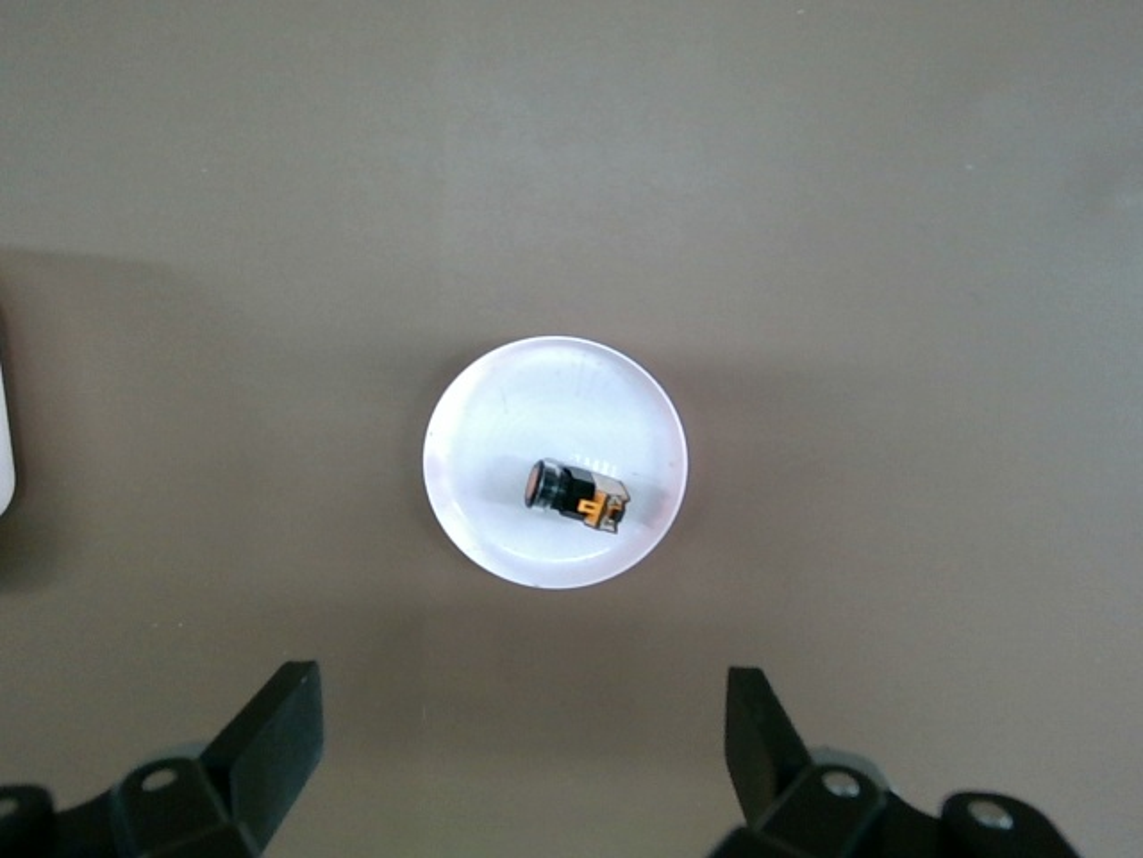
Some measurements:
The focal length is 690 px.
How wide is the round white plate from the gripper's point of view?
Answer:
The round white plate: about 18.7 cm.
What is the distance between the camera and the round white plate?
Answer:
49.2 cm from the camera.
